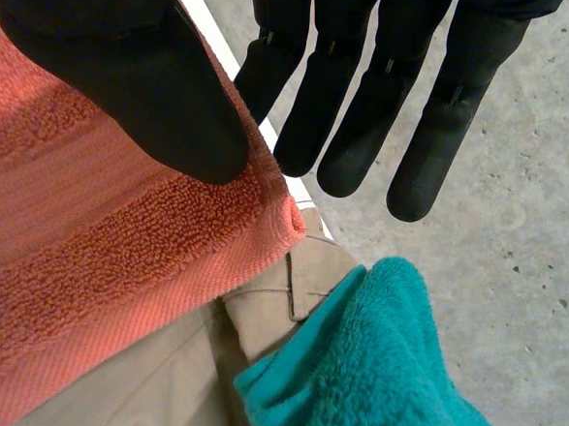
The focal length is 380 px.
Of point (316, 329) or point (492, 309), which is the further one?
point (492, 309)

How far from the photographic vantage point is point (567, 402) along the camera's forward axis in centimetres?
54.0

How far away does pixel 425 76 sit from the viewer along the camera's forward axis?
1.573ft

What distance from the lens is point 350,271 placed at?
269 millimetres

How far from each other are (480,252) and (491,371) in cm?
19.2

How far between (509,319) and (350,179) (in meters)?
0.523

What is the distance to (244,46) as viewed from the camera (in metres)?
0.539

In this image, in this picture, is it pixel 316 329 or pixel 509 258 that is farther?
pixel 509 258

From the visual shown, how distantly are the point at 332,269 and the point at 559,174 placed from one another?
0.381 m

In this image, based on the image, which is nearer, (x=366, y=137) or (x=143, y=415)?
(x=366, y=137)

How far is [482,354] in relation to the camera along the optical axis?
0.559 meters

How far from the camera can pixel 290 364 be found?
6.37 inches

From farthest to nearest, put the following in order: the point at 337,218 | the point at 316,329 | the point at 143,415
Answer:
the point at 337,218 > the point at 316,329 > the point at 143,415

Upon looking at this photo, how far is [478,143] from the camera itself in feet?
1.577

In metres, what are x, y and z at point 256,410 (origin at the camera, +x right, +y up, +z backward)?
(-0.010, -0.071, -0.138)

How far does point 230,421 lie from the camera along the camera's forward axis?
0.633 ft

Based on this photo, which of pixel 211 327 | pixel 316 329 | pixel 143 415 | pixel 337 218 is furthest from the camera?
pixel 337 218

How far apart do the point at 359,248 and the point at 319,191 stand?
0.104 meters

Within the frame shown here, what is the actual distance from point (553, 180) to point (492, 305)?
0.618ft

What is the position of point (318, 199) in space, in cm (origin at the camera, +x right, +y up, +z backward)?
(5.0, 1.9, -56.6)

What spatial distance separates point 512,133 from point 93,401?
50.7 cm

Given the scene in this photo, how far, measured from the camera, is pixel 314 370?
0.157 m

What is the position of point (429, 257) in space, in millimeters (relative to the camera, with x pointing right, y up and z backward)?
(207, -63, -541)
